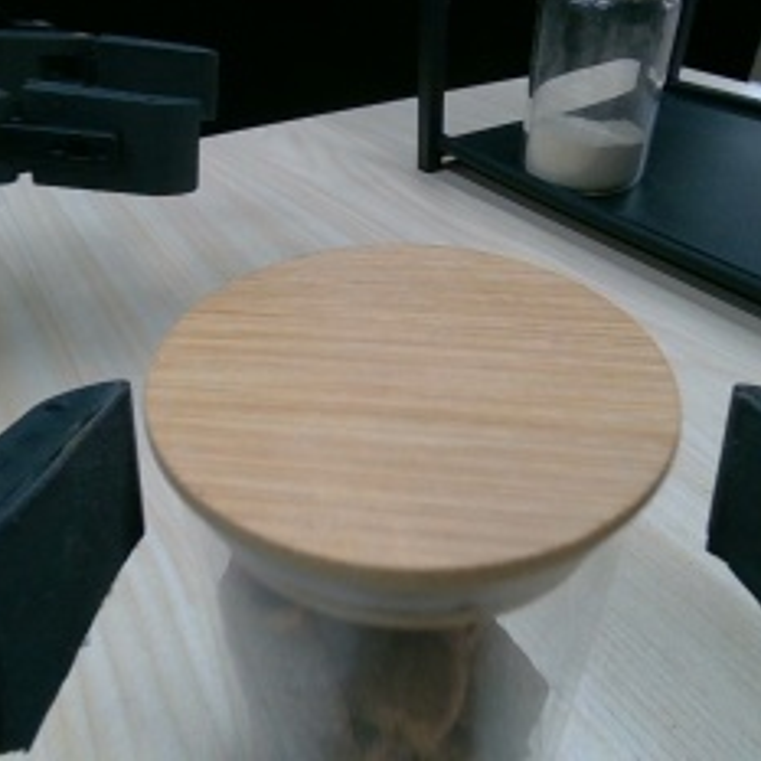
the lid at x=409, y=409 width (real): 6.0 cm
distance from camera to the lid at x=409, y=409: 8.5 cm
